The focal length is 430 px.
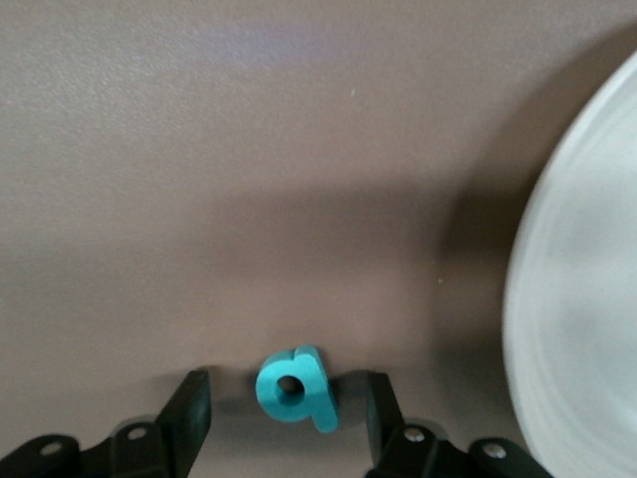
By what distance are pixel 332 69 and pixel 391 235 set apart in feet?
0.187

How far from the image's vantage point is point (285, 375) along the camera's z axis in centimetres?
14.8

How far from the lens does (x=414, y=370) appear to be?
155mm

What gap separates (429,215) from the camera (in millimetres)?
144

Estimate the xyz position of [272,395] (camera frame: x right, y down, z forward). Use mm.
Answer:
(-16, 54, 149)

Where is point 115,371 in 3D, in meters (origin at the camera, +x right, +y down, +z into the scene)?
(-0.074, 0.048, 0.155)

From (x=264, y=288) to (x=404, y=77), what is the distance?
0.275 feet

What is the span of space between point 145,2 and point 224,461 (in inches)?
6.37

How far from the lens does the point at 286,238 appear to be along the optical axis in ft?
0.480

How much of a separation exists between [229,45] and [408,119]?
0.202 ft

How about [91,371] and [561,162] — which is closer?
[561,162]

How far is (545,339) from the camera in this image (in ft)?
0.476

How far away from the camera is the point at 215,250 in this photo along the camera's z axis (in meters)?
0.147

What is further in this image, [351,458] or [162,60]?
[351,458]

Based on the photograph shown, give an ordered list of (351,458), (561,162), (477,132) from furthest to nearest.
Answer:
(351,458)
(477,132)
(561,162)

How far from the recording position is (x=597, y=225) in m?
0.141

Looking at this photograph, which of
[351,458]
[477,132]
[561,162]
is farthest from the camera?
[351,458]

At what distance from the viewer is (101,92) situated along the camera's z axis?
0.450 ft

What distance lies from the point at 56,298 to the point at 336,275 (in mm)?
99

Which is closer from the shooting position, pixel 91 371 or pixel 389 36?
pixel 389 36

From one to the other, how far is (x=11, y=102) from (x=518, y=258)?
0.539ft

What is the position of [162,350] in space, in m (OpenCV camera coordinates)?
(-0.056, 0.040, 0.154)

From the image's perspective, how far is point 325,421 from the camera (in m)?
0.151
